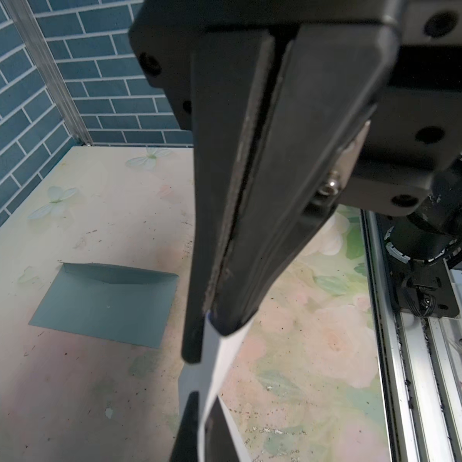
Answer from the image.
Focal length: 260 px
Question: How far do I shift left or right to line up with the letter at (219, 360)? Roughly is fine. Write numbers in words.
Answer: right five millimetres

Question: how much do we shift the wrist sideways to center the fingers on the teal envelope at (105, 303)
Roughly is fine. Write numbers in words.
Answer: left one hundred forty-seven millimetres

Question: How far from the camera would you say the teal envelope at (105, 303) is? Roughly is fine. Write numbers in words.
Answer: four hundred eleven millimetres

Question: Per the end effector's camera, does it need to go up or down to point at the letter at (219, 360)?
Answer: up

